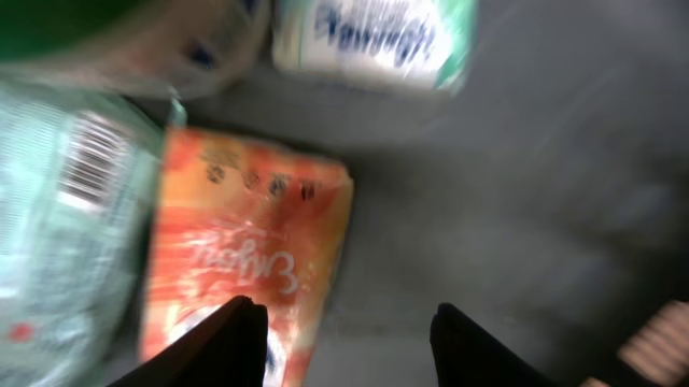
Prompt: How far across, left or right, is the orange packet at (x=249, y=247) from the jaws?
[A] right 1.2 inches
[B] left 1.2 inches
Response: [B]

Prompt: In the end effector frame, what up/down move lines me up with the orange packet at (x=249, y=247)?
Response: Up 0.3 inches

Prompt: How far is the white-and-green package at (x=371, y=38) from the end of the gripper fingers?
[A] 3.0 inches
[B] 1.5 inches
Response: [A]

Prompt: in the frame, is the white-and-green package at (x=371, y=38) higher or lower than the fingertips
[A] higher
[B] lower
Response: [A]

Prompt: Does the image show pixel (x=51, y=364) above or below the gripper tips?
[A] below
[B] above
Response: [A]

